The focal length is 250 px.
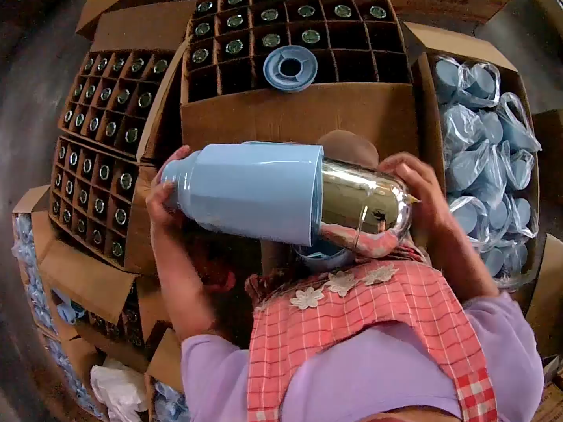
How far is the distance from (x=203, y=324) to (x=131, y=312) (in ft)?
1.883

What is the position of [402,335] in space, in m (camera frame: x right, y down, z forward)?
(0.116, 0.121, 0.194)

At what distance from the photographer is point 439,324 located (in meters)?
0.180

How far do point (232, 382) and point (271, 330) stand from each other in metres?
0.077

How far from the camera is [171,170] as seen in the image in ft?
1.091

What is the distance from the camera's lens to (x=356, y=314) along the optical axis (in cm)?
23.8

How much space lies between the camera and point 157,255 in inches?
14.08

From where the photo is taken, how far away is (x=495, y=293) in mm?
243

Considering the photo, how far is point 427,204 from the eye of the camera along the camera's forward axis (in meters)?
0.268

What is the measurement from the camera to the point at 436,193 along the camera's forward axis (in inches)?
10.85

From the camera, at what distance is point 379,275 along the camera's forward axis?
268 mm

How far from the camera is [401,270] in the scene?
0.263m

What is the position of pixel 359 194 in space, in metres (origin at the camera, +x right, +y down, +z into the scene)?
(0.083, -0.018, 0.253)

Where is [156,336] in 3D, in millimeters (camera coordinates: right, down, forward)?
(-460, 455, 722)
